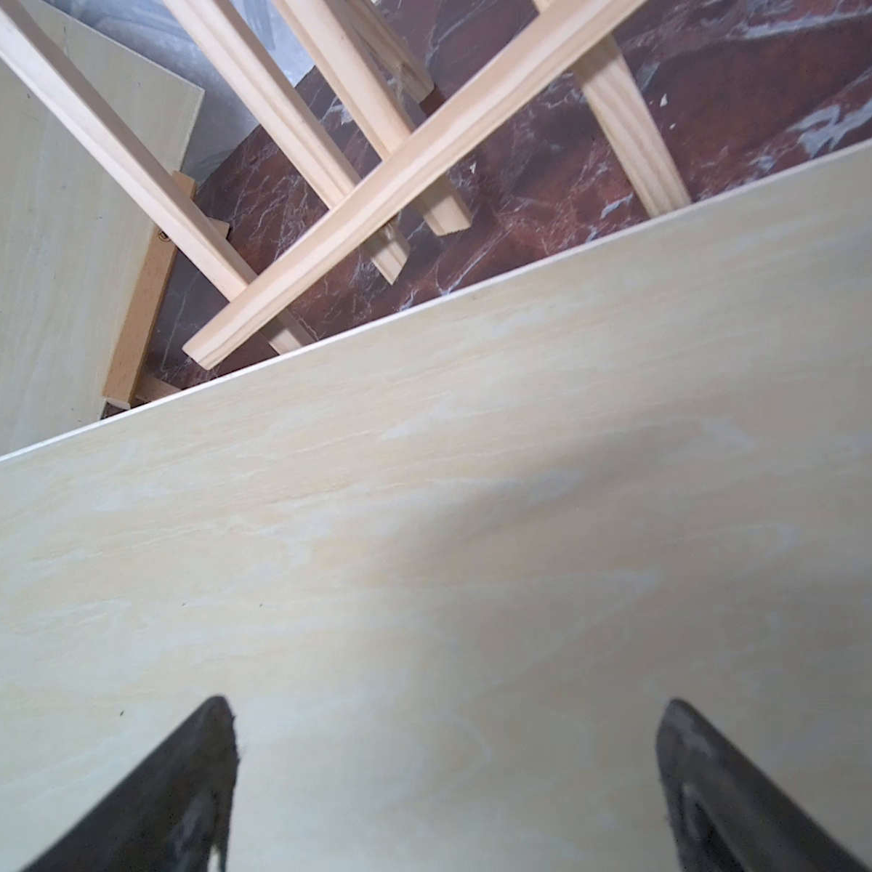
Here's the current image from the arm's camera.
sideways alignment to the pale slatted easel at [566, 38]	Right by 3.5cm.
the pale slatted easel at [566, 38] vertical displacement from gripper boresight, wrist camera	Up by 12.2cm.
the pale slatted easel at [566, 38] along-axis distance ahead of gripper	11.4cm.
